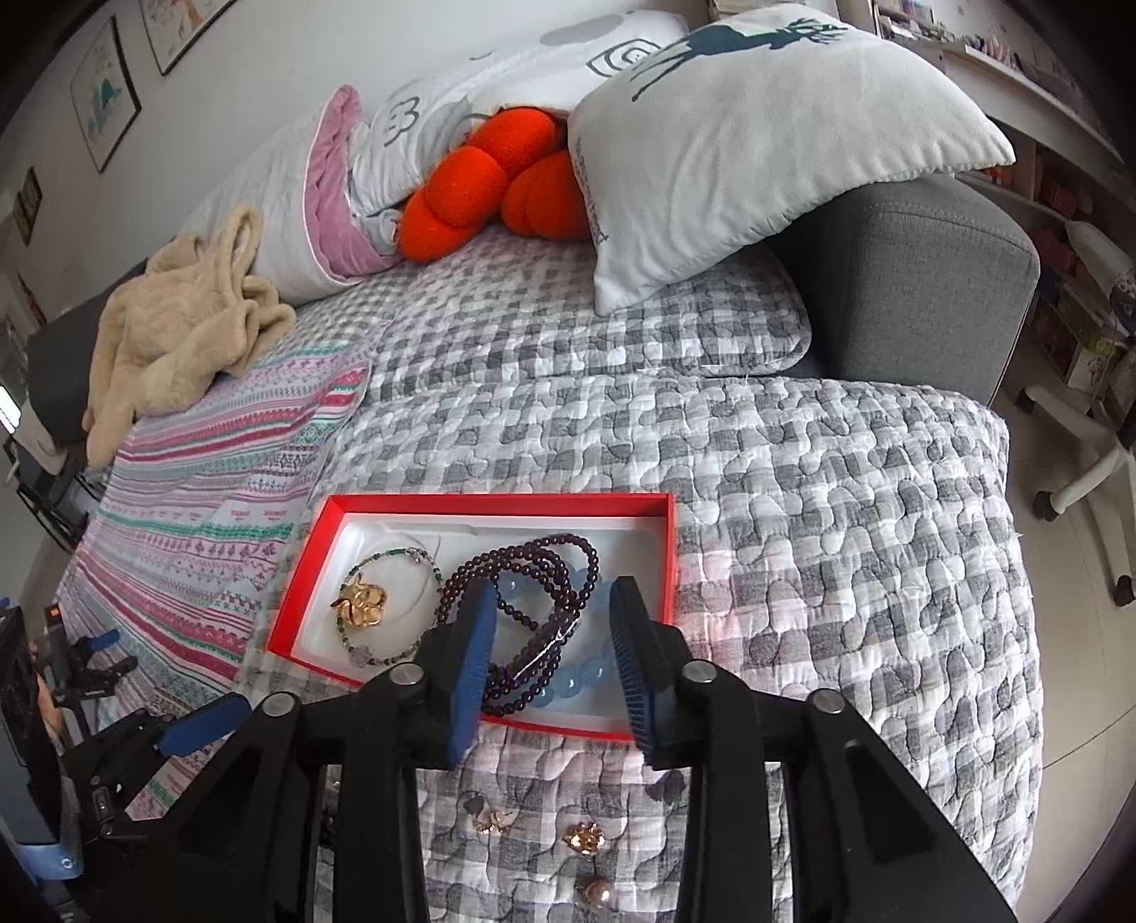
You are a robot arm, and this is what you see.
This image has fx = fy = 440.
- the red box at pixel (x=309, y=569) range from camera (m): 0.20
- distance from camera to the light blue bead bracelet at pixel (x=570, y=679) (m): 0.14
